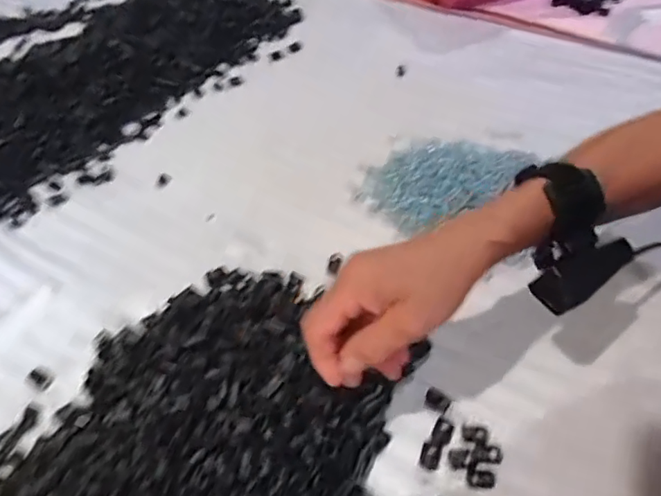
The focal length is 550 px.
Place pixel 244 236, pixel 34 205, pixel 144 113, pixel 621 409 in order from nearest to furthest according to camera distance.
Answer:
pixel 621 409 < pixel 244 236 < pixel 34 205 < pixel 144 113

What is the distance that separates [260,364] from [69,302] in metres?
0.233

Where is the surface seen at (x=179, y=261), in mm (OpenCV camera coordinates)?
(-153, 12, 573)

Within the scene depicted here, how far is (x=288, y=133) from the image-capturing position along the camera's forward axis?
0.672 meters

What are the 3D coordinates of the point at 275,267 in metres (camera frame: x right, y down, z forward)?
(-0.054, 0.018, 0.549)

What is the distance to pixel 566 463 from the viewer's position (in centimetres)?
40.8

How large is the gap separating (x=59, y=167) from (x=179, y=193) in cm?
16.4

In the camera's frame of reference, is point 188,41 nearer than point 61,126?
No

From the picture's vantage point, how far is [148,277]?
0.567m

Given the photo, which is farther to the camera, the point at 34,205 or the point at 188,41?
the point at 188,41

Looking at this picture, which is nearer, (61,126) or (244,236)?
(244,236)

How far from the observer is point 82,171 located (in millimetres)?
674

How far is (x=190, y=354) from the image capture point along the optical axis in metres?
0.458

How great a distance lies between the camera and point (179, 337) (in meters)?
0.475

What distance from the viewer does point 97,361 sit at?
51.5cm

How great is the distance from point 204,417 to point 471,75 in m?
0.521

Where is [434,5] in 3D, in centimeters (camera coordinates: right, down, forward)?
(16.2, -37.9, 82.8)

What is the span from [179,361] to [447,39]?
0.558 metres

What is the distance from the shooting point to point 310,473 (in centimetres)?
40.3

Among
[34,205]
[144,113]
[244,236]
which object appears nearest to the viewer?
[244,236]

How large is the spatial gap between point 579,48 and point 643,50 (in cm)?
8.1

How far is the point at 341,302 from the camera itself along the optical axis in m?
0.328

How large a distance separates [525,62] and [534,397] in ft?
1.546
